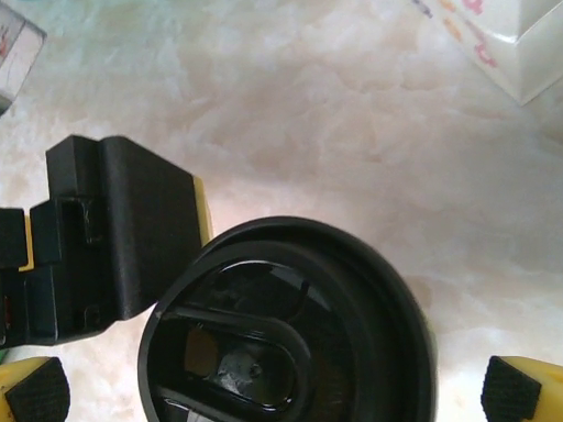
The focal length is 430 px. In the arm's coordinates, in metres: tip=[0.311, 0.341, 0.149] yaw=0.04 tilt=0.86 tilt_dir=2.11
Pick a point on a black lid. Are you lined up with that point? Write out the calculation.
Black lid: pixel (285, 354)
Where the gripper would land, going straight down: (316, 371)
Gap right in the image ≈ -0.009 m
Gap up in the image ≈ 0.004 m
Image right, in the arm's axes = (cos(yaw), sin(yaw)) = (cos(0.04), sin(0.04)) = (0.999, 0.040)
Image up, in the arm's axes = (-sin(yaw), cos(yaw)) = (-0.040, 0.999)
Move = gap right * image right + gap up * image up = -0.009 * (0.999, 0.040) + 0.004 * (-0.040, 0.999) = (-0.009, 0.004) m
Target = tip + move = (0.311, 0.341) + (-0.009, 0.004) = (0.302, 0.345) m
Distance to move = sqrt((-0.009)^2 + 0.004^2) = 0.010 m
Lined up (within 0.02 m)? 0.010 < 0.02, so yes
